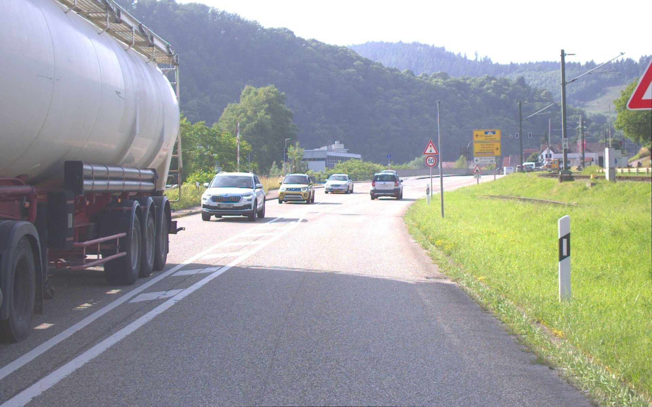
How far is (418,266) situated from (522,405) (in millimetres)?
11518

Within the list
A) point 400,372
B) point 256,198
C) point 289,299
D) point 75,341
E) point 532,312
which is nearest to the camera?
point 400,372

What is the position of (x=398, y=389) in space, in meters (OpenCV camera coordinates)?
(0.53, 1.35, 8.32)

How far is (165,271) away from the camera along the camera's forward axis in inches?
701

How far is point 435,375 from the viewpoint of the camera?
29.3 ft

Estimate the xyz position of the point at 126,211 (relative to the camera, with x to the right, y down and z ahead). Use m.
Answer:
(-2.85, 0.17, 16.83)

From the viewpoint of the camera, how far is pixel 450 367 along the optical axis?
9361mm

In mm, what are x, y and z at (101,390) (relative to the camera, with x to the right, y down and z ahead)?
(-1572, 1342, 8205)

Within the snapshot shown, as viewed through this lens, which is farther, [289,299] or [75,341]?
[289,299]

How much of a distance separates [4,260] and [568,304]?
17.8 ft

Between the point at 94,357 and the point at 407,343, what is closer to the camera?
the point at 94,357

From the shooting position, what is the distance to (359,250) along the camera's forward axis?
23171 mm

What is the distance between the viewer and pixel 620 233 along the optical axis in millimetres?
20943

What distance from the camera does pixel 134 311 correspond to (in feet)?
42.0

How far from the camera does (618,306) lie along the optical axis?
1149 cm

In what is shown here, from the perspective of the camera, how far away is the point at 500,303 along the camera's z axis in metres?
13.6

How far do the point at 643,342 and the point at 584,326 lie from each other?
43.3 inches

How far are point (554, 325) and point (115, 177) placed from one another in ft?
20.2

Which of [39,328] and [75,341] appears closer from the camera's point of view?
[75,341]

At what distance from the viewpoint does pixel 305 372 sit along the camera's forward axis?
9054 millimetres

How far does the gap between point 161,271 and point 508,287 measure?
19.8ft

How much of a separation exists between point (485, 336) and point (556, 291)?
1.71m

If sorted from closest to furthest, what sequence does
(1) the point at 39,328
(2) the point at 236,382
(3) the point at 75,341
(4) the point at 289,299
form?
(2) the point at 236,382 → (3) the point at 75,341 → (1) the point at 39,328 → (4) the point at 289,299
